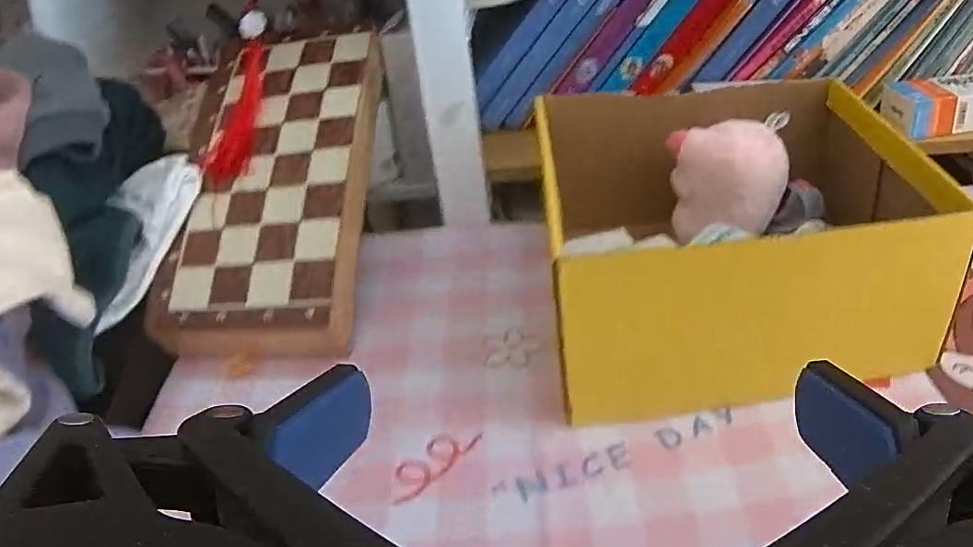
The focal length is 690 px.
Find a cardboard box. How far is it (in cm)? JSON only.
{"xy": [693, 326], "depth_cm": 34.2}
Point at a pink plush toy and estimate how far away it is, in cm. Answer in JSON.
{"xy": [729, 177], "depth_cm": 44.6}
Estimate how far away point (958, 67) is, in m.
0.63
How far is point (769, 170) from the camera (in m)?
0.45
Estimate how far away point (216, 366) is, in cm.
41.8
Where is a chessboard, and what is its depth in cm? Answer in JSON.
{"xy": [258, 273], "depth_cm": 41.5}
